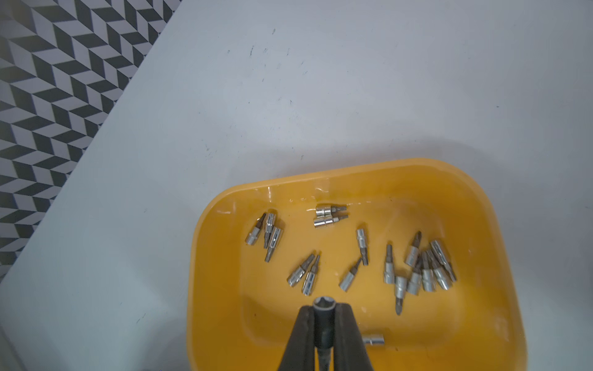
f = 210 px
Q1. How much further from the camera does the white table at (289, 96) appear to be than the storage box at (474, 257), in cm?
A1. 11.6

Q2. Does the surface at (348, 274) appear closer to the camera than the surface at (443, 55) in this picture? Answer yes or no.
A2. Yes

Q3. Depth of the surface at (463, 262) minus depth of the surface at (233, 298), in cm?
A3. -4.3

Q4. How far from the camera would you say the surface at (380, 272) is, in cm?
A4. 20.6

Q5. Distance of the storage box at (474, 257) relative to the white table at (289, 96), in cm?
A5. 25.5

